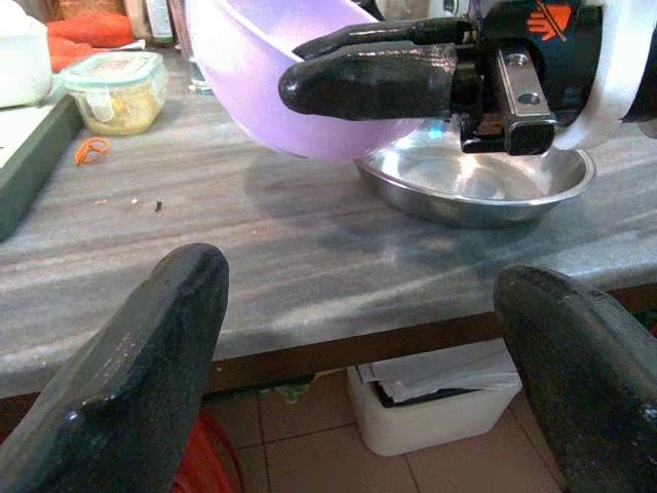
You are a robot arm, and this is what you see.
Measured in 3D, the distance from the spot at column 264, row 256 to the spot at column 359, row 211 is 6.9 cm.
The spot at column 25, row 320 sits 17.9 cm from the camera.
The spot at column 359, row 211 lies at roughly 25.5 cm from the camera.
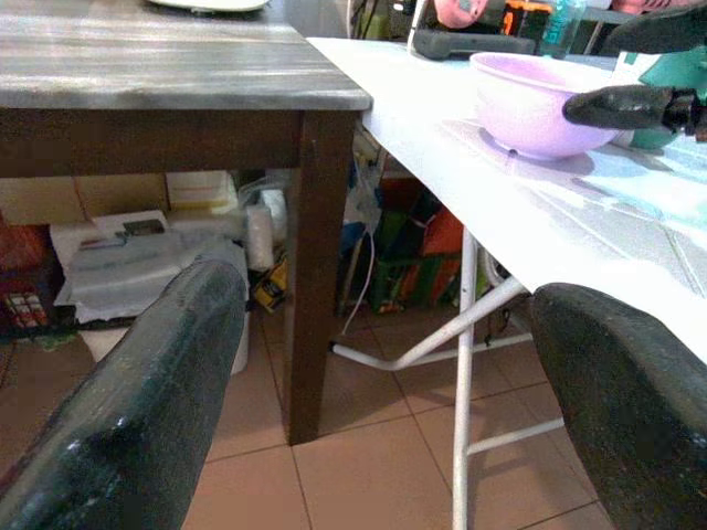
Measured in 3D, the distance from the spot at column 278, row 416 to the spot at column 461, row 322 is 48.4 cm.
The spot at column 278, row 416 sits 97.3 cm from the camera.
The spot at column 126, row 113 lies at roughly 43.3 cm from the camera.
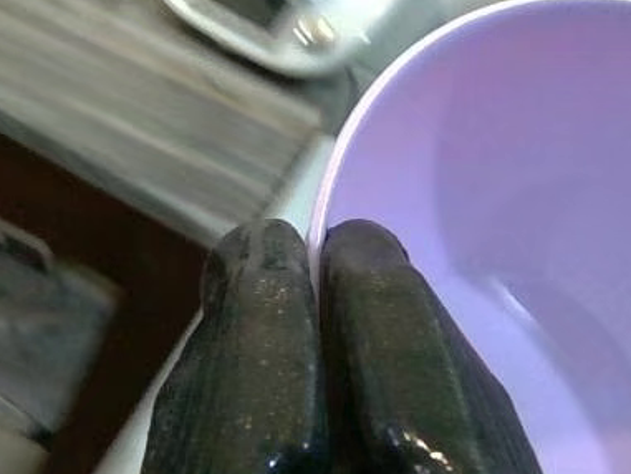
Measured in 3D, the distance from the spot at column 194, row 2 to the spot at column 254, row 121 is 22.4 cm.
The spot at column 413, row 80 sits 11.4 cm from the camera.
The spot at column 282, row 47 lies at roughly 76.4 cm from the camera.
